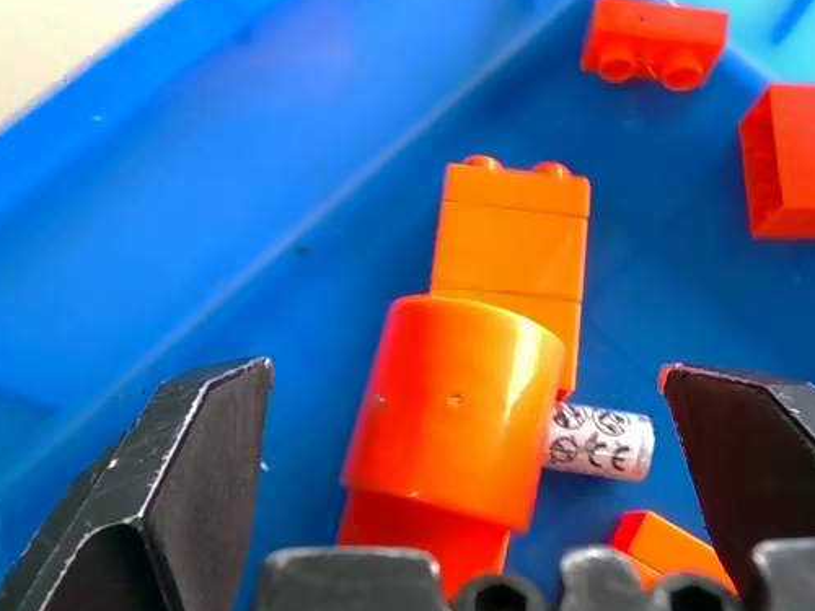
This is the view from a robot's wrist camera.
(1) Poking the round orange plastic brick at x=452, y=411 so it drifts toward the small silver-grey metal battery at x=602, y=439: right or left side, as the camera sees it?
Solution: left
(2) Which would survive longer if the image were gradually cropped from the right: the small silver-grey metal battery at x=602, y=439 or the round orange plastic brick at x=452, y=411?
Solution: the round orange plastic brick
